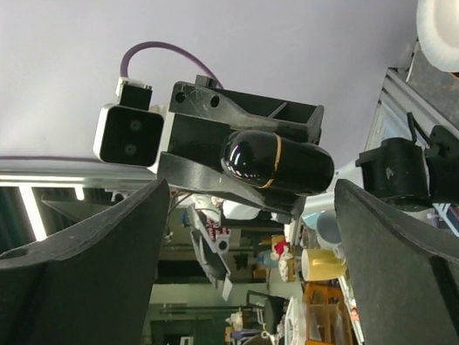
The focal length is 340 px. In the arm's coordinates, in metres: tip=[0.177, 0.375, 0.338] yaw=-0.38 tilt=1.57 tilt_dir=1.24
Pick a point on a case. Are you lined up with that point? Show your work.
Case: at (276, 163)
Where the gripper would land, going straight down: (255, 183)
Gap right in the image ≈ 0.023 m
Gap up in the image ≈ -0.004 m
Image right, in the arm's axes = (cos(yaw), sin(yaw)) = (cos(-0.38), sin(-0.38)) = (0.929, -0.371)
Image up, in the arm's axes = (-sin(yaw), cos(yaw)) = (0.371, 0.929)
Move = gap right × image right + gap up × image up = 0.023 × (0.929, -0.371) + (-0.004) × (0.371, 0.929) = (0.020, -0.012) m
Target = tip + move = (0.177, 0.375) + (0.020, -0.012) = (0.197, 0.363) m
Length of the move = √(0.020² + (-0.012)²) = 0.023 m
Lined up (within 0.02 m)? 0.023 ≥ 0.02, so no
